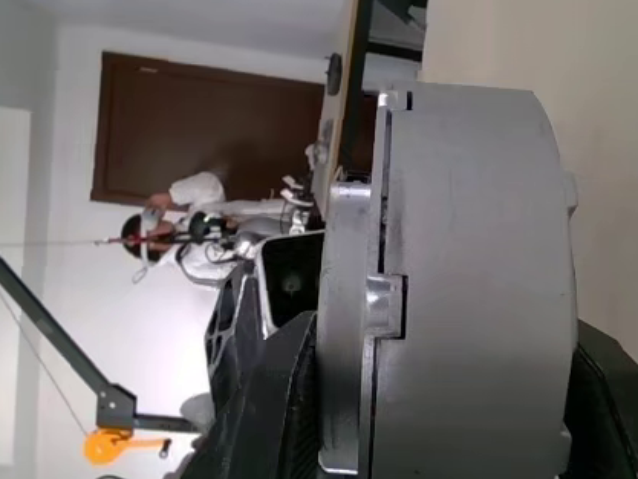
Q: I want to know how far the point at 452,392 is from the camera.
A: Its depth is about 7.2 cm.
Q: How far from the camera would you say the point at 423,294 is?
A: About 7.3 cm.
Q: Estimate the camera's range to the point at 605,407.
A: Approximately 7.0 cm.
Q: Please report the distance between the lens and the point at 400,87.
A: It's 9.4 cm away.
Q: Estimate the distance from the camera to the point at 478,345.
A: Depth: 7.1 cm.
